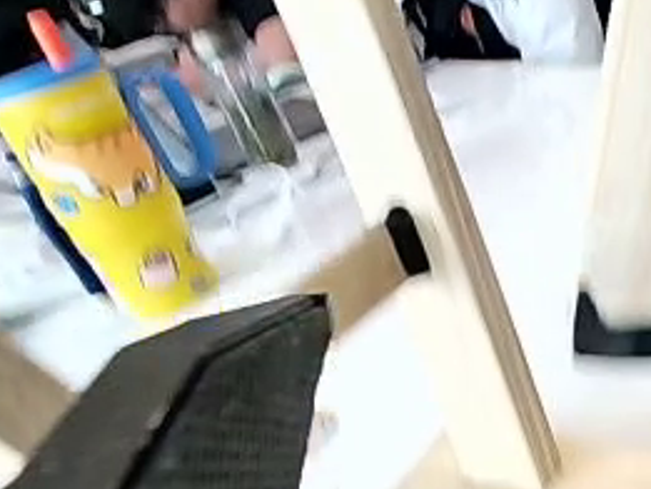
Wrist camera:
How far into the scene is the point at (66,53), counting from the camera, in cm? I'd estimate 60.8 centimeters.
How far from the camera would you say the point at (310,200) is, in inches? The depth is 31.1 inches.
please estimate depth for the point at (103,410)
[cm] Looks like 7.3 centimeters.
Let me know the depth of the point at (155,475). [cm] Maybe 6.5 centimeters.
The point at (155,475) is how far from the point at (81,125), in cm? Roughly 56.1 centimeters in a straight line.
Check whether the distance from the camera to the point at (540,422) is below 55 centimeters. Yes.
